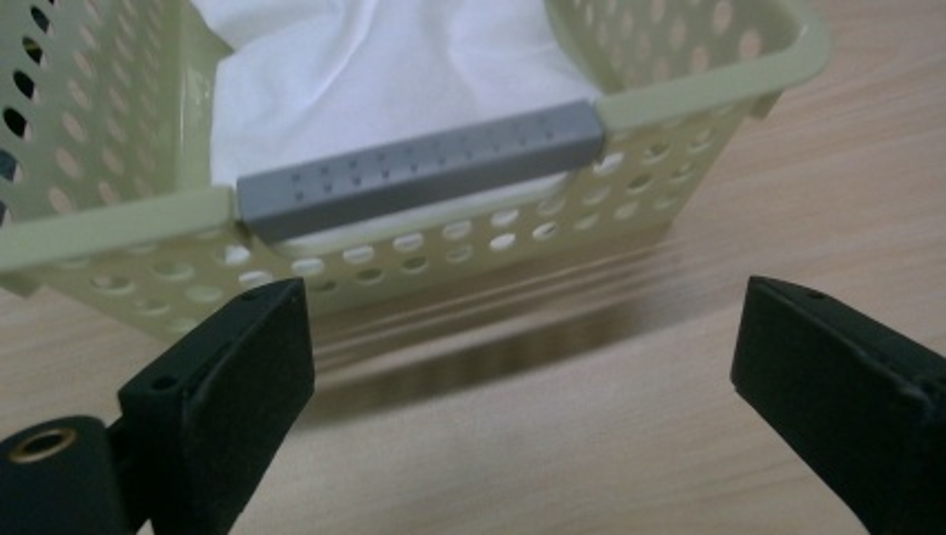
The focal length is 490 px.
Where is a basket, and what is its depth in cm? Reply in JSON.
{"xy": [126, 235], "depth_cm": 9.5}
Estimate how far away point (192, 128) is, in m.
0.219
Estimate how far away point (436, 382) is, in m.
0.164
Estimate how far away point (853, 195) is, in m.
0.197
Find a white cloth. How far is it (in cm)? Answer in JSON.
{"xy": [353, 74], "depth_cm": 19.8}
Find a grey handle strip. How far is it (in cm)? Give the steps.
Location: (317, 195)
Endpoints: (241, 214), (601, 129)
Apparent size = √((601 − 241)² + (214 − 129)²) = 370 px
Physical size ≈ 7.8 cm
Depth = focal length × physical size / apparent size = 490 × 7.8 / 370 = 10.3 cm
